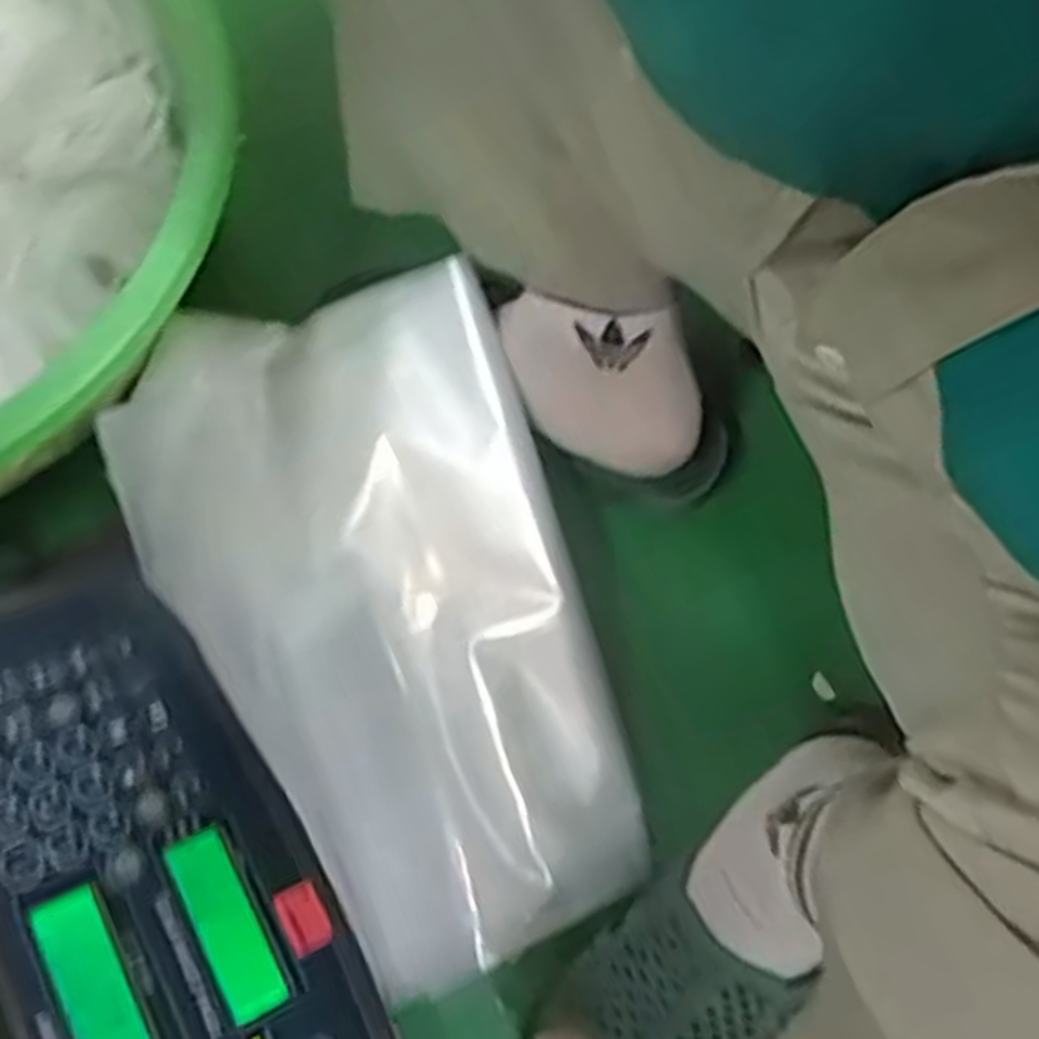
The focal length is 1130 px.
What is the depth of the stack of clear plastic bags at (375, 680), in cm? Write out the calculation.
Edges: (203, 312), (442, 995)
Physical size ≈ 35.9 cm
Size in pixels = √((442 - 203)² + (995 - 312)²) = 724 px
Depth = focal length · physical size / size in pixels = 1130 · 35.9 / 724 = 56.0 cm
